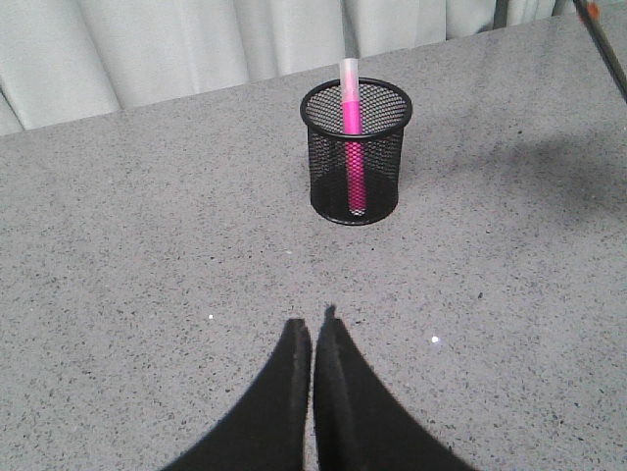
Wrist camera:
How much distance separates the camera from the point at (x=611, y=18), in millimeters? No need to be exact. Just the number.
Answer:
702
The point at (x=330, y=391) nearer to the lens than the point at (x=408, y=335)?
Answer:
yes
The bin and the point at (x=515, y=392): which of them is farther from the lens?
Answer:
bin
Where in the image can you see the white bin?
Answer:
no white bin visible
